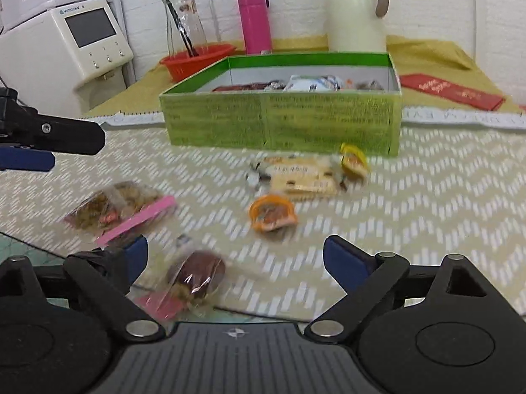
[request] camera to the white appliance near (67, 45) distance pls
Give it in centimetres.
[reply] roughly 67.0cm
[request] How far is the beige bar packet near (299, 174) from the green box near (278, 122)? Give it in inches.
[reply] roughly 2.9in
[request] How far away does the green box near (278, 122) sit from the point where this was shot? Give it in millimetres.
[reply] roughly 330mm
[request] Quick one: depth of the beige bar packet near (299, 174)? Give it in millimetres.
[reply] roughly 279mm
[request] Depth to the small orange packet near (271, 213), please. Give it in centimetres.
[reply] roughly 24.0cm
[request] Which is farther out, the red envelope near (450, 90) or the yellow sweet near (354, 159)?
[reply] the red envelope
